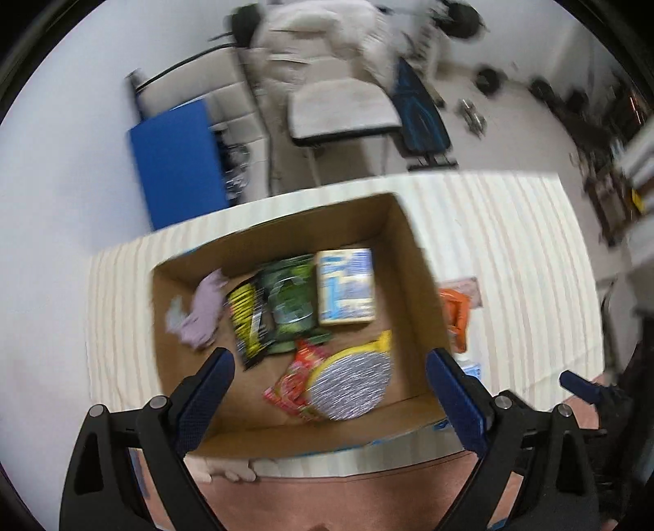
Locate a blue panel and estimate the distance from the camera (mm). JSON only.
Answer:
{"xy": [176, 163], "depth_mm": 657}

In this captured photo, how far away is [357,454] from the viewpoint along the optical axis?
1.001 feet

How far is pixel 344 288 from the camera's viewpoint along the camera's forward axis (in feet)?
1.029

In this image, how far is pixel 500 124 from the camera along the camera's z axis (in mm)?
1242

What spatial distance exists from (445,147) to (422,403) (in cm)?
129.1

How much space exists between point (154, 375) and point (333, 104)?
1071mm

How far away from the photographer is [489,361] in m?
0.319

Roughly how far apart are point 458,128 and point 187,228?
1.625m

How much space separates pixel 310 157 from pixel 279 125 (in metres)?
0.297

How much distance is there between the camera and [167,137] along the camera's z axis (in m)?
0.605

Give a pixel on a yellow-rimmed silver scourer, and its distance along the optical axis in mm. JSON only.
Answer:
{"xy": [350, 390], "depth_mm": 271}

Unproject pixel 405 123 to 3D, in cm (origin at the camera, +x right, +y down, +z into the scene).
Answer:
(41.8, -82.0, 113.0)

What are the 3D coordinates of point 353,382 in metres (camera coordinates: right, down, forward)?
(0.029, 0.124, 0.272)

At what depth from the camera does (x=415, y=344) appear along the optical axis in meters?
0.329

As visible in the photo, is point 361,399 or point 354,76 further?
point 354,76

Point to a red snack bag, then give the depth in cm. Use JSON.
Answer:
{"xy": [292, 386], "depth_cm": 31.6}

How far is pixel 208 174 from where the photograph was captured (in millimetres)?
701

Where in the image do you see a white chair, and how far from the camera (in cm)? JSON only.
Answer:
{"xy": [341, 108], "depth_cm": 83.8}

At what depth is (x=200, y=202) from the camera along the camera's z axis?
728 millimetres

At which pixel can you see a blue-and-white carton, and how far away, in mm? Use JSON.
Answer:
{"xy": [346, 286], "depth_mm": 314}

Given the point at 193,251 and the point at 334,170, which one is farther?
the point at 334,170

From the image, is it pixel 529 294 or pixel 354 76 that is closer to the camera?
pixel 529 294

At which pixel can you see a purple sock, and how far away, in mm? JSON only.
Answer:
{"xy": [202, 313], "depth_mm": 336}
